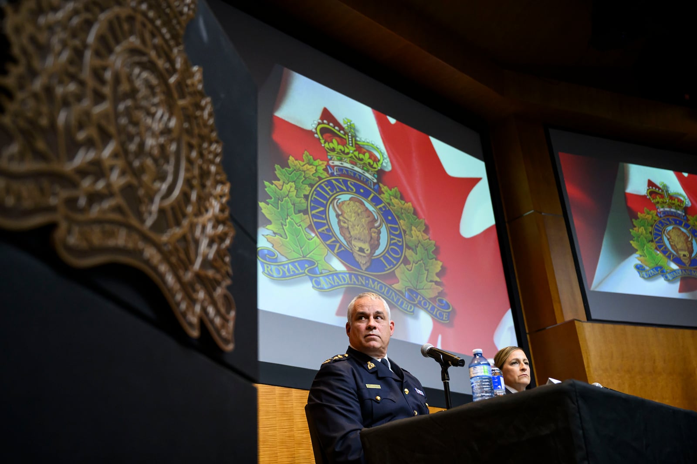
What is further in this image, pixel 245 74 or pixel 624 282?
pixel 624 282

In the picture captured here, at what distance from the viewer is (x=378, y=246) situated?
3.50m

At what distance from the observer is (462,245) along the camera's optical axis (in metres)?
4.12

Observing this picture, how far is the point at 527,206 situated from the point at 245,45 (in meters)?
2.44

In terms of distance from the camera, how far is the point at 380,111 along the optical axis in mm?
4023

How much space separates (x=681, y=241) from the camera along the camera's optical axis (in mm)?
4910

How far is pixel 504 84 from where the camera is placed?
4809mm

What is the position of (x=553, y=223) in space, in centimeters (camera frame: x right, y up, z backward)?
(155, 7, -454)

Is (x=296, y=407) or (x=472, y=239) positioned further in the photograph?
(x=472, y=239)

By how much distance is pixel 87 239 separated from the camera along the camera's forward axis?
0.52 m

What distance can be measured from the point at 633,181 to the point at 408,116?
85.2 inches

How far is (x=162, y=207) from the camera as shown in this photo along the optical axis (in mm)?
649

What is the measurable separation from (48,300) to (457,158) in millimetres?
4164

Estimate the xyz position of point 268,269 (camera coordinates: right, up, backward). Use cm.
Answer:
(-37, -18, -281)

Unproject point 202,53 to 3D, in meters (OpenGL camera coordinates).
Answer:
(-0.21, 0.26, -0.89)

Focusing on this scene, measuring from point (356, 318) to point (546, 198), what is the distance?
9.43 feet

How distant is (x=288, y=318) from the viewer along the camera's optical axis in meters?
2.80

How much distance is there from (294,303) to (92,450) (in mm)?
2346

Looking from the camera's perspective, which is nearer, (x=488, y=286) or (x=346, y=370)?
(x=346, y=370)

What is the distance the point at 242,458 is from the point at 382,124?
10.9ft

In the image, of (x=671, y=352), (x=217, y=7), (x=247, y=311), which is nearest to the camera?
(x=247, y=311)

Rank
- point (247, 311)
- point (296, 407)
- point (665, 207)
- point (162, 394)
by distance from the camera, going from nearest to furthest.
point (162, 394), point (247, 311), point (296, 407), point (665, 207)

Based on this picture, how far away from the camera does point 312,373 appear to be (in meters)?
2.79
